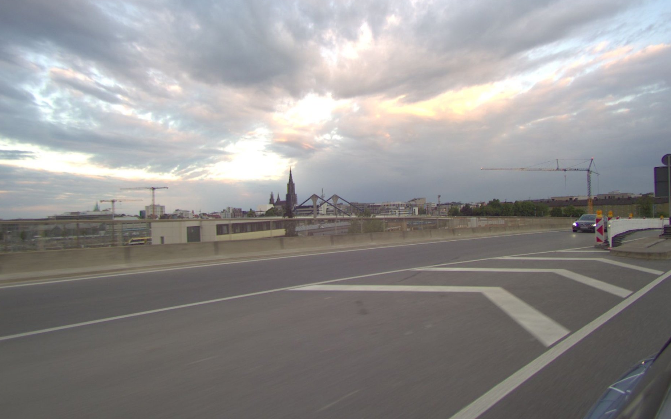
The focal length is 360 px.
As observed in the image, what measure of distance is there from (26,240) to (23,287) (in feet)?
13.4

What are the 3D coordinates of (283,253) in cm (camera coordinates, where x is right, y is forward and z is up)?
(-177, 1230, -145)

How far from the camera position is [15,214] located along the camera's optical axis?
988cm

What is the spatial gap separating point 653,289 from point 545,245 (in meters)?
10.0

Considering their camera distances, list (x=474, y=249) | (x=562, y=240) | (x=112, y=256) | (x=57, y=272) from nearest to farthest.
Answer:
(x=57, y=272), (x=112, y=256), (x=474, y=249), (x=562, y=240)

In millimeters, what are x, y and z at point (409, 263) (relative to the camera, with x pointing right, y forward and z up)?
(2175, 10570, -1500)

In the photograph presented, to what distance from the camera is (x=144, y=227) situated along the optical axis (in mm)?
12130

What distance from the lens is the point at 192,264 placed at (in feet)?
32.9

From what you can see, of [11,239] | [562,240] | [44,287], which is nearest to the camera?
[44,287]

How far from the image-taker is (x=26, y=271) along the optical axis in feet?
25.9

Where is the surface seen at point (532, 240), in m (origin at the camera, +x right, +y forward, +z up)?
(10.49, 19.38, -1.58)

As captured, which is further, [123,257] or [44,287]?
[123,257]

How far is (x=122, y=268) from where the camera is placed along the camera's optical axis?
29.1 ft

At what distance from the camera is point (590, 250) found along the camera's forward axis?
14.4 m

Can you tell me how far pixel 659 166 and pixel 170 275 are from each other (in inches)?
947

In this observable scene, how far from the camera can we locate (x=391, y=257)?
11961 millimetres

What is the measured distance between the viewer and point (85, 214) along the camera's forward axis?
1107cm

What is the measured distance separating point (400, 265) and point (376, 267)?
811 millimetres

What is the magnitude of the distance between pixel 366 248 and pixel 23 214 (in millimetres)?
11034

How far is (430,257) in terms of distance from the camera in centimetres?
1190

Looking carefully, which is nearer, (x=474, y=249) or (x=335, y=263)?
(x=335, y=263)

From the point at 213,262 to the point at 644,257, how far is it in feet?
45.4
